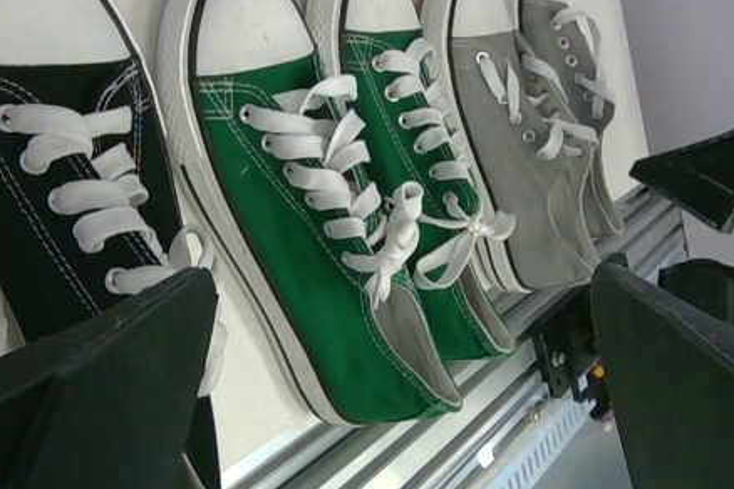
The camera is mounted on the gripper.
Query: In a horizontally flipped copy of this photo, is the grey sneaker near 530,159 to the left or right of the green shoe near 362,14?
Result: Left
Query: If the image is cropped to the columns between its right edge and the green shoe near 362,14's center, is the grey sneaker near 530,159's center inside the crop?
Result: Yes
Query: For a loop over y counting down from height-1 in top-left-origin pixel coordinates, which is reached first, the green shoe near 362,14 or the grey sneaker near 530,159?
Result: The grey sneaker
